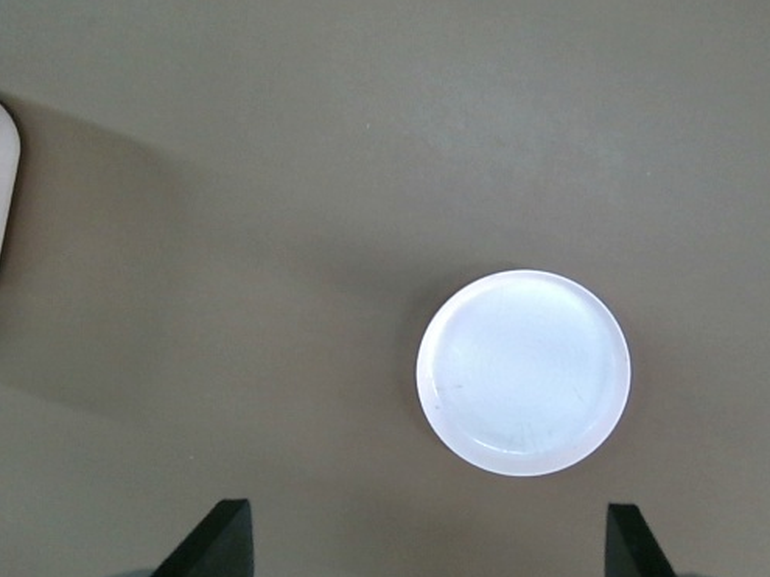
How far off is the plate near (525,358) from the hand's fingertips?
36.9 centimeters
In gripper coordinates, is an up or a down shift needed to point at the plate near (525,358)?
down
